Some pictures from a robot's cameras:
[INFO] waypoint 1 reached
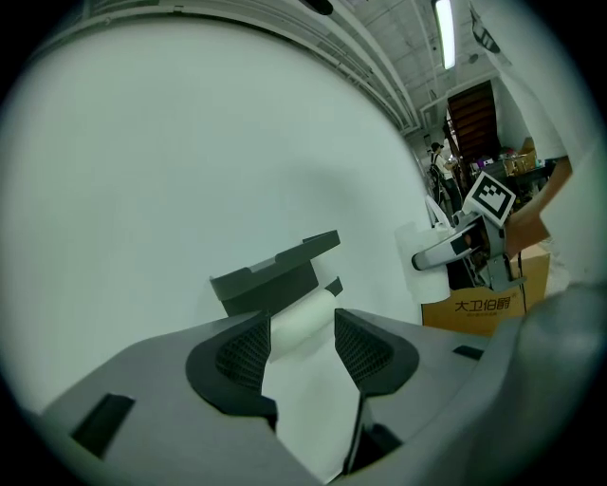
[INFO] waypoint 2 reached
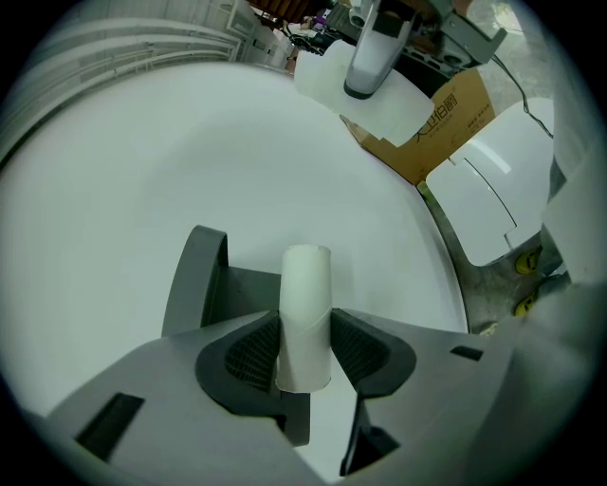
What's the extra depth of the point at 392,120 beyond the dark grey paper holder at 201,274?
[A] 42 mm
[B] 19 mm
A

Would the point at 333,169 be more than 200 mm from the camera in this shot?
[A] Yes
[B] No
A

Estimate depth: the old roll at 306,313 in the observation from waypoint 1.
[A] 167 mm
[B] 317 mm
A

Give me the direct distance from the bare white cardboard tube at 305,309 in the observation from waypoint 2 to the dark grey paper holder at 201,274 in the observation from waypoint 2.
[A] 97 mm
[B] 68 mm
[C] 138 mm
B

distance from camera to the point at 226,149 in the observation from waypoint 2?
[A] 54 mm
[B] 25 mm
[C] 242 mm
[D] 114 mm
C

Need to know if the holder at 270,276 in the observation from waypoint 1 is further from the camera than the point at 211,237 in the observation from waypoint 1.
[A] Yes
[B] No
B

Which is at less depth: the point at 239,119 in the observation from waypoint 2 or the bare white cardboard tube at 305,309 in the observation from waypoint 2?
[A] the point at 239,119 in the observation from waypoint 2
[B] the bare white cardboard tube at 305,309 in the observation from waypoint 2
B

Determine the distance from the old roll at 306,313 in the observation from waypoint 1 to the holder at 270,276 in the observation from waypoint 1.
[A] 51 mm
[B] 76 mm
B

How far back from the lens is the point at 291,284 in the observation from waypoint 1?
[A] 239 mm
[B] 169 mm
A

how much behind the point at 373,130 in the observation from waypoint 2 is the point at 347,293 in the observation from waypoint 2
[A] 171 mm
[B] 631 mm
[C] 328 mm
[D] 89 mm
D

